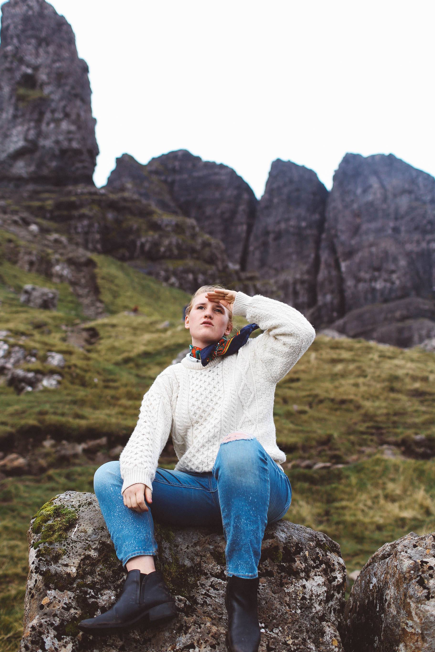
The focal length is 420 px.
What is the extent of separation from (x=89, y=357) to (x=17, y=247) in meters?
27.8

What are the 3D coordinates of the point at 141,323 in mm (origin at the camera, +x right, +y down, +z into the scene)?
(-5278, -183, 28870)

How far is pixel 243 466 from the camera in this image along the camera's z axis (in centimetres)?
258

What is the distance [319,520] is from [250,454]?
6.27m

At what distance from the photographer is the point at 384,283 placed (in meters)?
80.1

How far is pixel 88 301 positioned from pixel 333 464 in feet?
97.4

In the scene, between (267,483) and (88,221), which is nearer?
(267,483)

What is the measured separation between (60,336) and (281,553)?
65.0 ft

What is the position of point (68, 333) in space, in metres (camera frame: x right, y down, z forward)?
(-8.11, 0.41, 22.58)

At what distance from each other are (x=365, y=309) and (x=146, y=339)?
63510mm

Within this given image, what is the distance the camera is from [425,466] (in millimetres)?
10055

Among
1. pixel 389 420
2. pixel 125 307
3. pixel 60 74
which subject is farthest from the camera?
pixel 60 74

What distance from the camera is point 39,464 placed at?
871 centimetres

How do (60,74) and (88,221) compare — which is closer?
(88,221)

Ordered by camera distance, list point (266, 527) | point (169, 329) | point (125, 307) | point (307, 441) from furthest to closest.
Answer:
point (125, 307) → point (169, 329) → point (307, 441) → point (266, 527)

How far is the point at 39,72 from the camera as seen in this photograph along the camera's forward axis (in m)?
75.1

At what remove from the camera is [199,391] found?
3.30 metres

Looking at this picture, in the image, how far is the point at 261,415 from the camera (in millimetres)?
3248

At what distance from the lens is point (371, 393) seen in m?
17.5

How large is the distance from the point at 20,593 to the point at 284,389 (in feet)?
44.8

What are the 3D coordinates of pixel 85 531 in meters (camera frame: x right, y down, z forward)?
(-0.91, 1.41, 2.85)

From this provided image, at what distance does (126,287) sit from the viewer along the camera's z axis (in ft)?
138

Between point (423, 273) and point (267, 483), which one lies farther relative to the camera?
point (423, 273)
